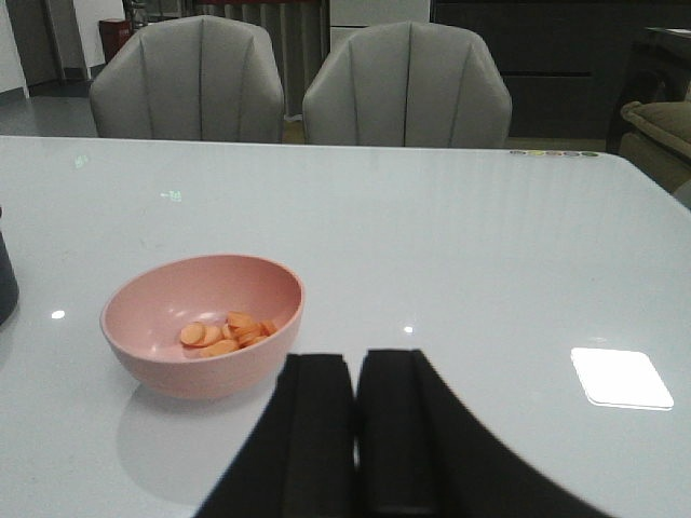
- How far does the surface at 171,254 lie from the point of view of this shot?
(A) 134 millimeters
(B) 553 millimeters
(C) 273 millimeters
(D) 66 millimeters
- (B) 553 millimeters
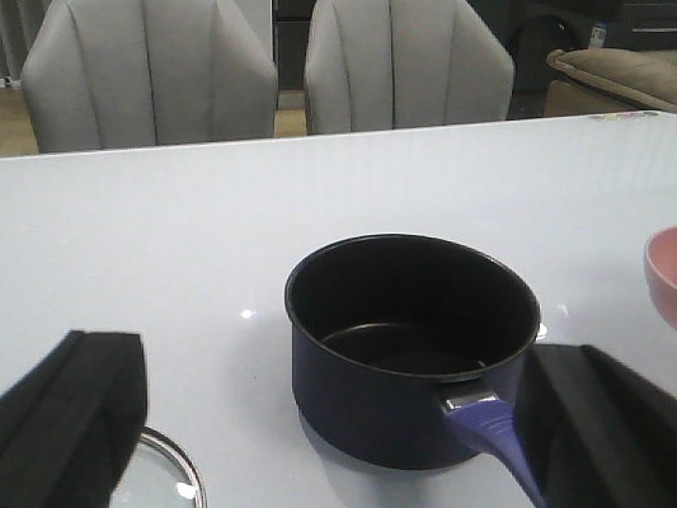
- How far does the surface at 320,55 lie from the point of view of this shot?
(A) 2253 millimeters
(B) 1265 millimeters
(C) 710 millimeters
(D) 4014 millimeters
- (B) 1265 millimeters
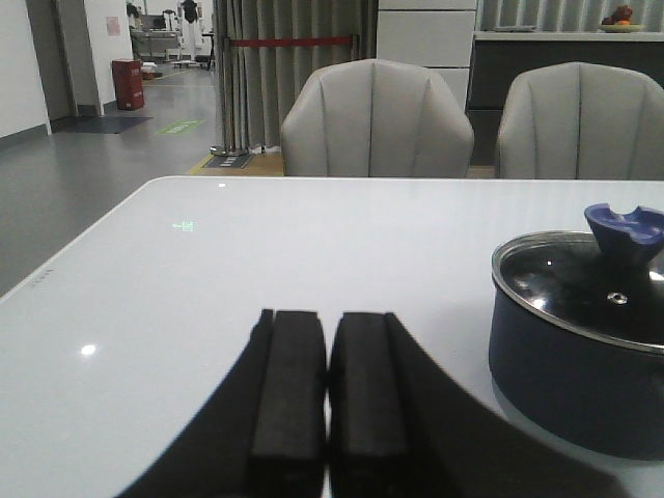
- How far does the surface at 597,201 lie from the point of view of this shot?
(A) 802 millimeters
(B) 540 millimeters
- (A) 802 millimeters
